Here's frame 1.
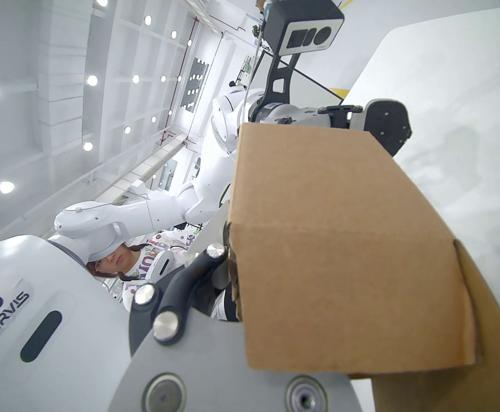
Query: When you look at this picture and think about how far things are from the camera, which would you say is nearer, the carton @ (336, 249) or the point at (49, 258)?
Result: The carton @ (336, 249)
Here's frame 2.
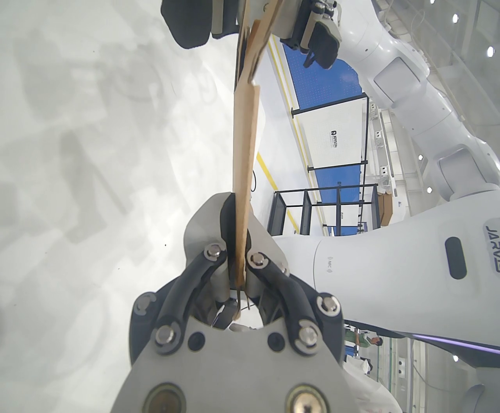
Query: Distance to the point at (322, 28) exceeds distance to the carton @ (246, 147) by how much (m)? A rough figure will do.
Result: ~0.06m
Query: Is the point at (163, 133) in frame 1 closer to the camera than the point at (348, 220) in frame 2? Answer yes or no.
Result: No
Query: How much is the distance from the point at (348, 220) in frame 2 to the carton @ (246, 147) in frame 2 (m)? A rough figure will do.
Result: ~5.18m
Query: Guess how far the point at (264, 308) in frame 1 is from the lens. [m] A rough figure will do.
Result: ~0.05m
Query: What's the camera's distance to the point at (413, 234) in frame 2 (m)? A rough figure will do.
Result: ~0.35m
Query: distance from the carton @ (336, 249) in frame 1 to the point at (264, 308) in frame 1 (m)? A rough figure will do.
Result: ~0.03m
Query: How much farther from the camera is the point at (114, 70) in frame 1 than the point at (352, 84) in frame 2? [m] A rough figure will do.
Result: 1.66m
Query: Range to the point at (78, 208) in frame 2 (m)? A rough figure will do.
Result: ~0.18m
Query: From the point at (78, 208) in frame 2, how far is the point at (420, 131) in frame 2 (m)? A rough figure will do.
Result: ~0.59m
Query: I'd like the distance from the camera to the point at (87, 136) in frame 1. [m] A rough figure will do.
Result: ~4.47m
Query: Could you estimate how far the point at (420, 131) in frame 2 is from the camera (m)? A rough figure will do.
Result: ~0.36m
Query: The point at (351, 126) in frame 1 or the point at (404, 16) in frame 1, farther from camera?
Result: The point at (404, 16) in frame 1
